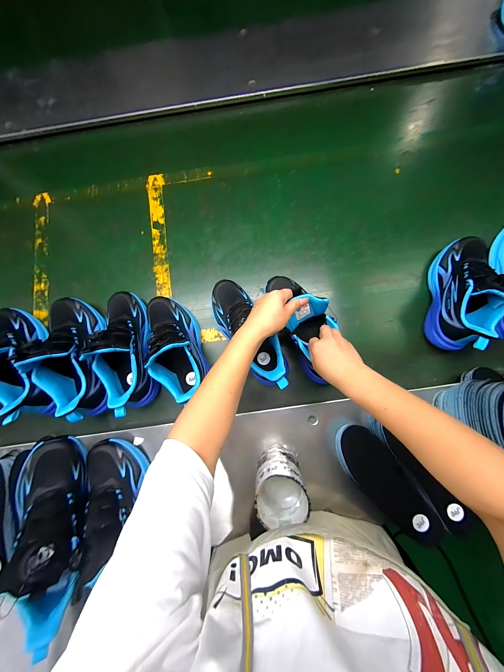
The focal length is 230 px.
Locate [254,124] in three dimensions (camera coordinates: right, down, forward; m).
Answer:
(0.006, -0.552, 0.600)

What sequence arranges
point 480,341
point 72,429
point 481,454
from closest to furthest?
point 481,454, point 480,341, point 72,429

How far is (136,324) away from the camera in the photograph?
0.479 m

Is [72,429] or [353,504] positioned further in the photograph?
[72,429]

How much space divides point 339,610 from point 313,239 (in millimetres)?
585

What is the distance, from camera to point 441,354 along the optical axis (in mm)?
499

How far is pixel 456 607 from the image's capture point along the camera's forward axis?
1.111ft

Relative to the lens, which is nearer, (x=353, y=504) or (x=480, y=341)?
(x=480, y=341)

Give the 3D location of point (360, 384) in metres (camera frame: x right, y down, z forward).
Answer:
(0.141, 0.063, 0.298)

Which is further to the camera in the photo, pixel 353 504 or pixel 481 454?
pixel 353 504

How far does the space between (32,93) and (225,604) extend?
1.108 m

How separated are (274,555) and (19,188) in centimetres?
107.2

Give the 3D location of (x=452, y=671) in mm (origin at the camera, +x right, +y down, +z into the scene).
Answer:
(121, 202, 138)

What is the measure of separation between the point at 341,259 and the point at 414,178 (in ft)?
0.948

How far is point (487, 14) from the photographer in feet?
1.936

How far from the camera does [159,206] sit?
57.5 cm

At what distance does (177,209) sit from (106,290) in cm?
26.2

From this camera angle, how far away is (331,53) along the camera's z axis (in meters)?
0.600

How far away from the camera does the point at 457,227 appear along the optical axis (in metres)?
0.557

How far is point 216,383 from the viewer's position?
0.286 meters

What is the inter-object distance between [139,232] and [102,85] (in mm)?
422

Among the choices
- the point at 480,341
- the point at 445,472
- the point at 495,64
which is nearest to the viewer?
the point at 445,472

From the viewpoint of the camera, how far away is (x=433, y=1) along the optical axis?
614mm
